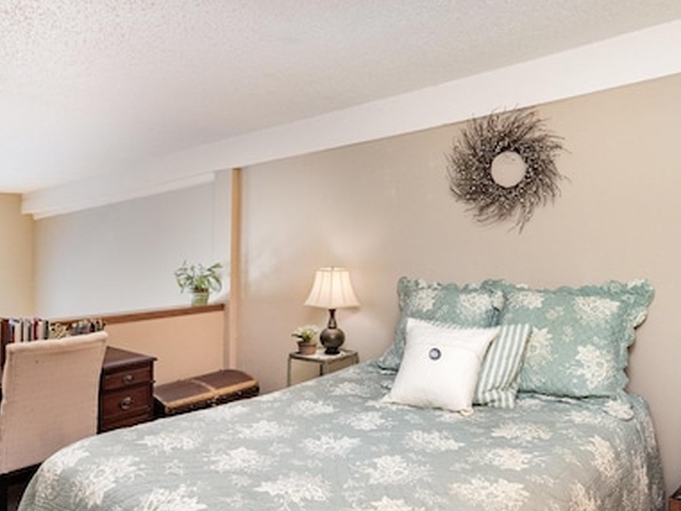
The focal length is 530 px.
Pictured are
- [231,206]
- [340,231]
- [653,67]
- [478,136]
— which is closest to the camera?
[653,67]

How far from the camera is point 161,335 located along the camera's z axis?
410cm

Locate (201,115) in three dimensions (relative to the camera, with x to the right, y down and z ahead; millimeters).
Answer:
(-1026, -1041, 3895)

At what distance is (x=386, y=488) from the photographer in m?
1.50

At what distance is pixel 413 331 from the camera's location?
2.55 metres

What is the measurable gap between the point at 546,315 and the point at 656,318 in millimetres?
514

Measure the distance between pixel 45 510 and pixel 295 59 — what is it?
230cm

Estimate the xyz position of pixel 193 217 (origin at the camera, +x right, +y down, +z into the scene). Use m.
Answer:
(-1.43, -0.38, 5.20)

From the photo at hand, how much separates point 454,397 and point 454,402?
0.02 metres

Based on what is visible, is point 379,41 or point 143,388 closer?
point 379,41

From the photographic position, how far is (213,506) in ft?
4.59

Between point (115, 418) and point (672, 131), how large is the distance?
3266 millimetres

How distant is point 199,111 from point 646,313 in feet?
10.1

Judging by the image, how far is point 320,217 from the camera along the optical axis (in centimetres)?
391

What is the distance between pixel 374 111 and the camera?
3596 mm

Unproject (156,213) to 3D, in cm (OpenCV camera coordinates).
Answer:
(-194, -45, 563)

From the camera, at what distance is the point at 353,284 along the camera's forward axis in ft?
12.2

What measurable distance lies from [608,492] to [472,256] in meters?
1.52

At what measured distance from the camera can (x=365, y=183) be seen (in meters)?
3.63

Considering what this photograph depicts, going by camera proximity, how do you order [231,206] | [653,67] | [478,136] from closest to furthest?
1. [653,67]
2. [478,136]
3. [231,206]

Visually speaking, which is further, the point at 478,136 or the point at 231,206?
the point at 231,206

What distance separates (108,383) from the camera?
3.04 meters
